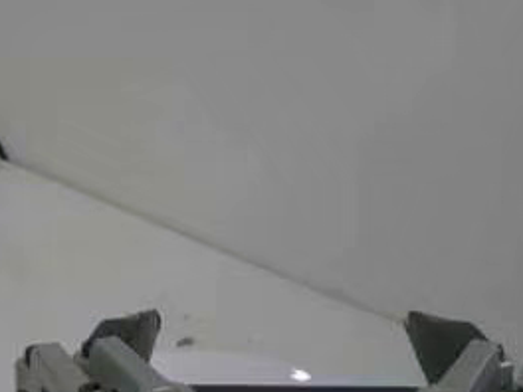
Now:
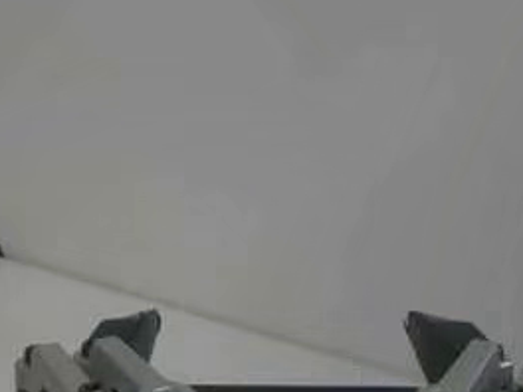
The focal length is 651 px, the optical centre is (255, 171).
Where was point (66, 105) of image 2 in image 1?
[79, 10]
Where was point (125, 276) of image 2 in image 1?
[124, 193]
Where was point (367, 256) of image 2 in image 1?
[373, 195]
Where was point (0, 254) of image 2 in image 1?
[4, 157]
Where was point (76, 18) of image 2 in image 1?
out of view
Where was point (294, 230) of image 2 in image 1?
[300, 161]
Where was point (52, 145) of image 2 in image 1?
[62, 51]
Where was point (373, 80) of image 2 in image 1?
[400, 6]
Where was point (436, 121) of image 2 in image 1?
[463, 56]
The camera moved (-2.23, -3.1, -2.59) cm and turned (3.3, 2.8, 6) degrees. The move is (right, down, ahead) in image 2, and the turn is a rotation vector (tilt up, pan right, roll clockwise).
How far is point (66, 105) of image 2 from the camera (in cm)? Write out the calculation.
Same point in image 1: (79, 10)
Lens distortion: small
Without the rotation = (79, 10) rotated by (-3.3, -2.8, -6) degrees = (33, 68)
Disparity in y = 68 - 105 = -37 px
Pixels from centre = 68 - 171 = -103 px
Depth = (focal length * move down - pixels from centre * move ahead) / disparity = (651 * (-3.1) - (-103) * (-2.59)) / (-37) = (-2018.1 - 266.77) / (-37) = -2284.87 / (-37) = 61.8 cm
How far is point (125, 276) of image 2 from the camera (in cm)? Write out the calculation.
Same point in image 1: (124, 193)
Lens distortion: small
Without the rotation = (124, 193) rotated by (-3.3, -2.8, -6) degrees = (95, 247)
Disparity in x = 95 - 125 = -30 px
Pixels from centre = 95 - 255 = -160 px
Depth = (focal length * move right - pixels from centre * move ahead) / disparity = (651 * (-2.23) - (-160) * (-2.59)) / (-30) = (-1451.73 - 414.4) / (-30) = -1866.13 / (-30) = 62.2 cm
